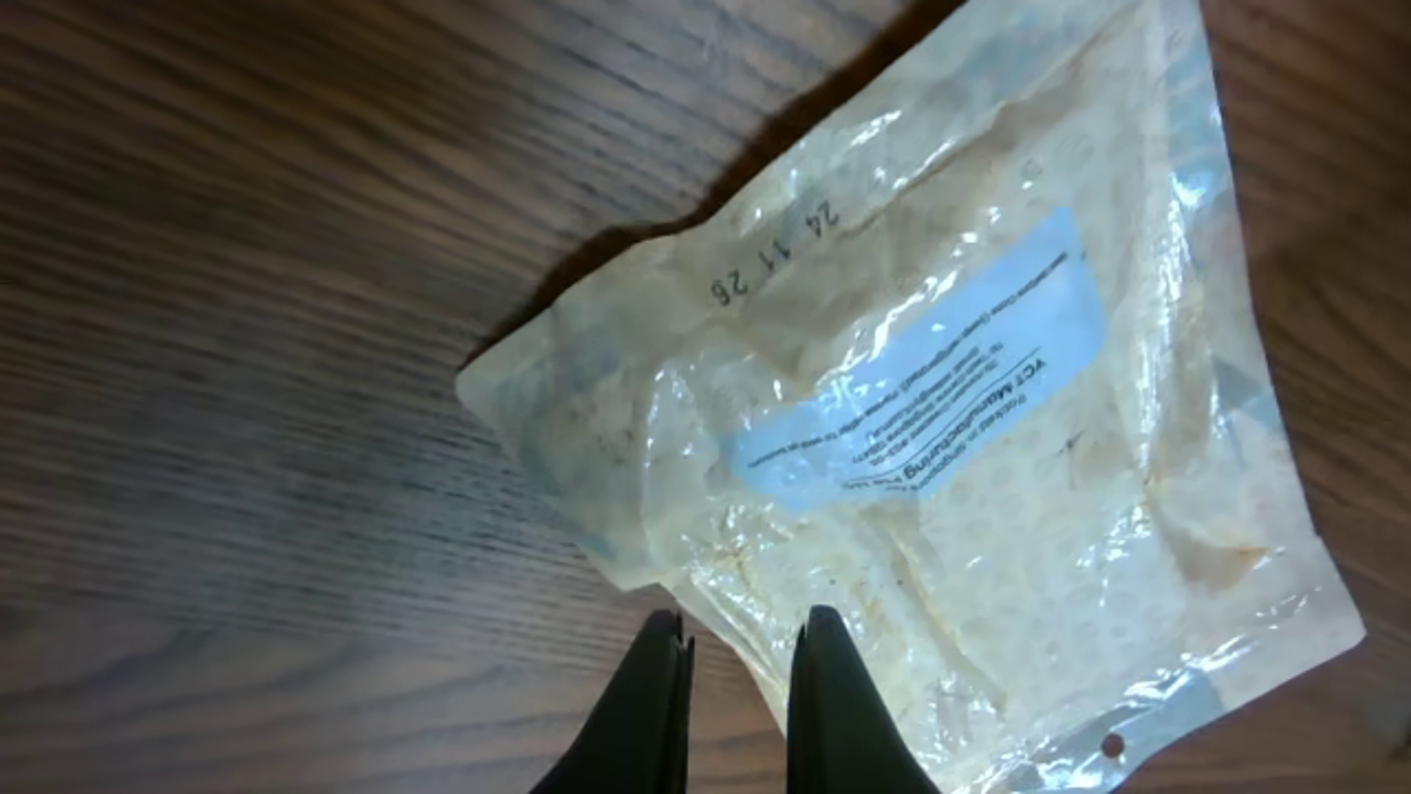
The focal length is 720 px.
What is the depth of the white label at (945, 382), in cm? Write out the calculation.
Real span ~ 7.1 cm
Edge pixels: (779, 499), (1094, 280)
Apparent span = sqrt((1094 - 779)**2 + (499 - 280)**2) = 384 px
Distance = focal length * real span / apparent span = 720 * 7.1 / 384 = 13.3 cm
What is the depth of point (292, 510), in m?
0.14
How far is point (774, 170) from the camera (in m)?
0.13
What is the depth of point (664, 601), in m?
0.17
